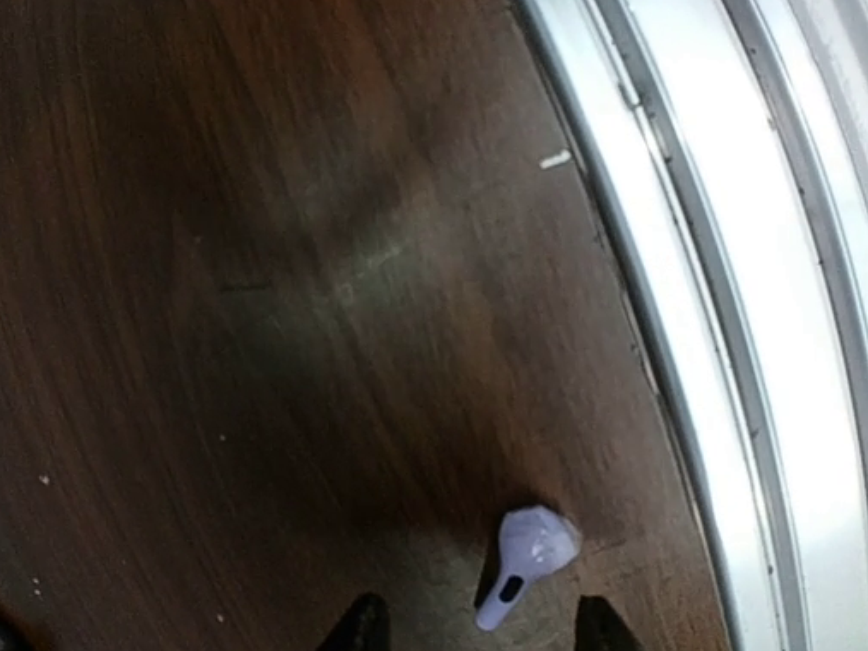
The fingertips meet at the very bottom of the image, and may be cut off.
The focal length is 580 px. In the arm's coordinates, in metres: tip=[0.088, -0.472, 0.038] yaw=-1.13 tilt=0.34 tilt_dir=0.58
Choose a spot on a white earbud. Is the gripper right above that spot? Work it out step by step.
White earbud: pixel (538, 542)
Going straight down, the gripper lands at: (487, 554)
Gap right in the picture ≈ 0.011 m
Gap up in the picture ≈ 0.005 m
Picture right, in the arm's axes = (cos(yaw), sin(yaw)) = (cos(-1.13), sin(-1.13)) = (0.427, -0.904)
Picture up, in the arm's axes = (-sin(yaw), cos(yaw)) = (0.904, 0.427)
Move = gap right · picture right + gap up · picture up = 0.011 · (0.427, -0.904) + 0.005 · (0.904, 0.427) = (0.009, -0.008) m
New position = tip + move = (0.088, -0.472) + (0.009, -0.008) = (0.097, -0.480) m
Length of the move = √(0.009² + (-0.008)²) = 0.012 m
Lined up (within 0.02 m)? 0.012 < 0.02, so yes
